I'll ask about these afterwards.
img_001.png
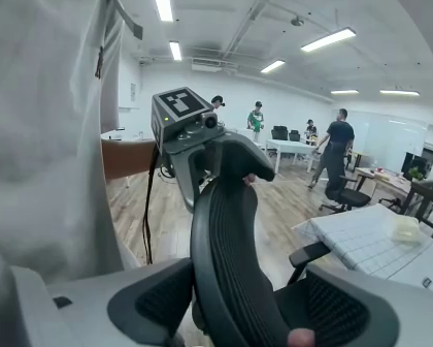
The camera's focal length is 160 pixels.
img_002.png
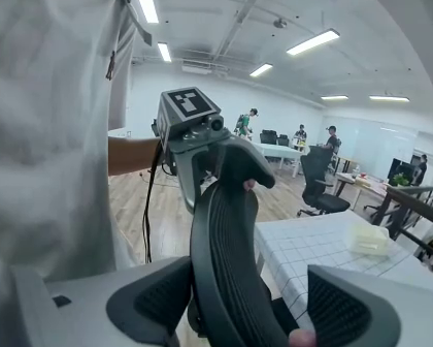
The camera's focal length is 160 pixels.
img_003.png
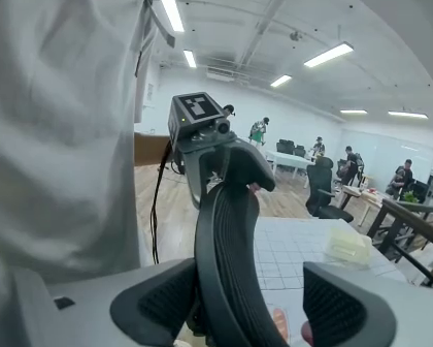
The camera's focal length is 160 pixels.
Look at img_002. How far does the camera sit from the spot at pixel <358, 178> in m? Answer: Maybe 1.98 m.
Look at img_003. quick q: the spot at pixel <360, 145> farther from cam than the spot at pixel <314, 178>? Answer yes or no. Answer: yes
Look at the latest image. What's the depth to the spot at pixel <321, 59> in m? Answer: Around 2.35 m.
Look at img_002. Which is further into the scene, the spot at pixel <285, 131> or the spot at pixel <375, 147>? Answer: The spot at pixel <285, 131> is farther.
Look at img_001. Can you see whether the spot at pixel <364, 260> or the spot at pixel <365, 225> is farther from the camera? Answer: The spot at pixel <365, 225> is deeper.
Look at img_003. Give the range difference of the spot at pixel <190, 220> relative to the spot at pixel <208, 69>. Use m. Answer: Depth difference is -3.44 m.
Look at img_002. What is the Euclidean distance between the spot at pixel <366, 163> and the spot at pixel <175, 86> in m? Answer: The distance is about 8.34 m.
